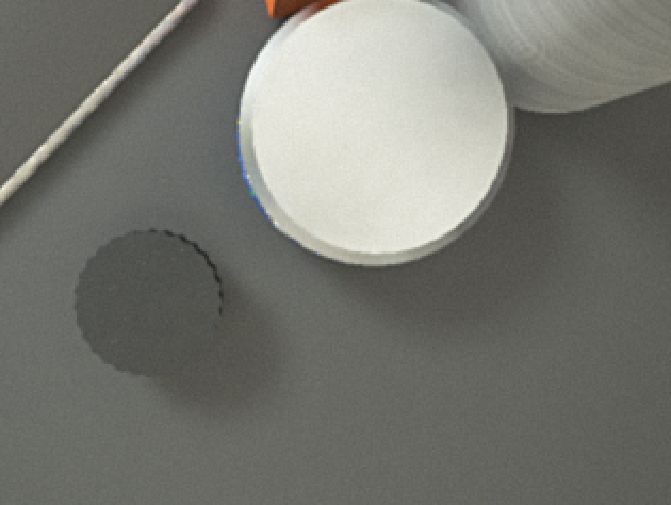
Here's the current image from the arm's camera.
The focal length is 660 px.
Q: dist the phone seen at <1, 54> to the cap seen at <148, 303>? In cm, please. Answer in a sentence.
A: From the phone seen at <1, 54> to the cap seen at <148, 303> it is 9.9cm.
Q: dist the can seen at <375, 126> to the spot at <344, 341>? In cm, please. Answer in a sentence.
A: From the can seen at <375, 126> to the spot at <344, 341> it is 8.0cm.
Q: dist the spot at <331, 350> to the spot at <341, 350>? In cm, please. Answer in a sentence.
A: From the spot at <331, 350> to the spot at <341, 350> it is 0.4cm.
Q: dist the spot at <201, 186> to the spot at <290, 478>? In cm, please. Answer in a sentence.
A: From the spot at <201, 186> to the spot at <290, 478> it is 11.2cm.
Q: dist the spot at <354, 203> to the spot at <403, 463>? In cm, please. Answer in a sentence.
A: From the spot at <354, 203> to the spot at <403, 463> it is 10.4cm.
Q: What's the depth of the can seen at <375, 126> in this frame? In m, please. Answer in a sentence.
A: The camera is separated from the can seen at <375, 126> by 0.206m.
